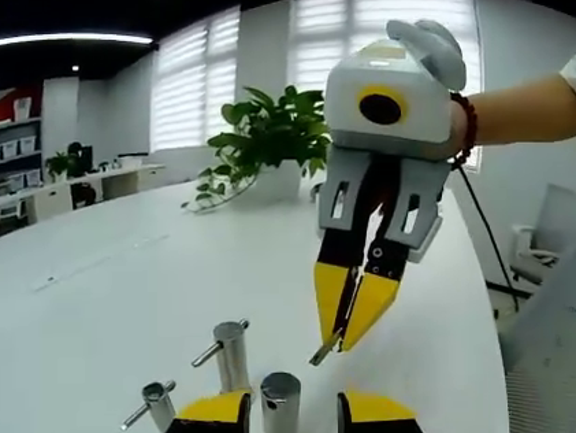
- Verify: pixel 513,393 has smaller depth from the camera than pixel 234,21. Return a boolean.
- True
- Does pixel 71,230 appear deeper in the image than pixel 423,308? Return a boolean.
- True
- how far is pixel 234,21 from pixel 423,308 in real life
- 3687 mm
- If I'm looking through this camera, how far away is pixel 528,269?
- 1149 mm
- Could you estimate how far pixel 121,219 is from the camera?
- 686 mm
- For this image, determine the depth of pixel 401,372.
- 203 mm
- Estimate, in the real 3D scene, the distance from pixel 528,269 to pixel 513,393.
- 1476 mm
